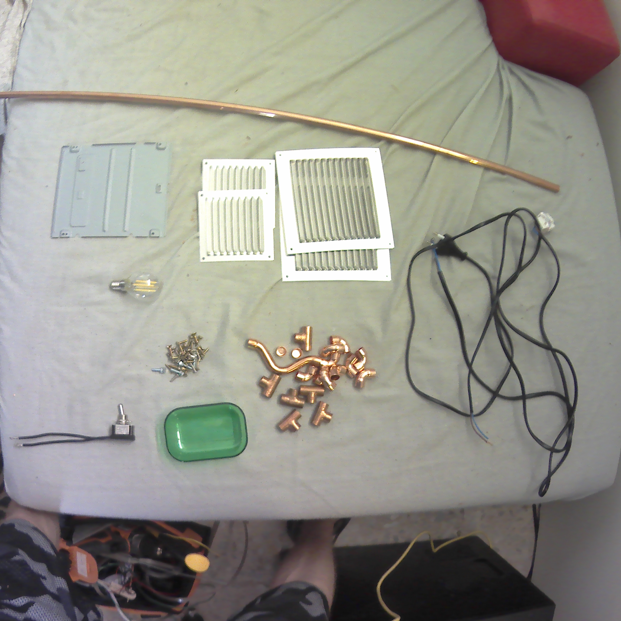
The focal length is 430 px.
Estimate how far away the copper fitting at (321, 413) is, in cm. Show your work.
Endpoints: (326, 403), (316, 426)
Actual span: about 3.7 cm
Span in pixels = sqrt((326 - 316)^2 + (426 - 403)^2) = 25 px
Depth = focal length * actual span / span in pixels = 430 * 3.7 / 25 = 63.6 cm
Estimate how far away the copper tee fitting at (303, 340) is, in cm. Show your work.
Endpoints: (304, 326), (304, 351)
Actual span: about 3.9 cm
Span in pixels = 351 - 326 = 25 px
Depth = focal length * actual span / span in pixels = 430 * 3.9 / 25 = 67.1 cm
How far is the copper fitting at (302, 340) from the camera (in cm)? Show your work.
Endpoints: (305, 326), (305, 351)
Actual span: about 3.9 cm
Span in pixels = 351 - 326 = 25 px
Depth = focal length * actual span / span in pixels = 430 * 3.9 / 25 = 67.1 cm
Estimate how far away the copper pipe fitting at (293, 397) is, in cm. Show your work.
Endpoints: (279, 396), (305, 401)
Actual span: about 3.8 cm
Span in pixels = sqrt((305 - 279)^2 + (401 - 396)^2) = 26 px
Depth = focal length * actual span / span in pixels = 430 * 3.8 / 26 = 62.8 cm
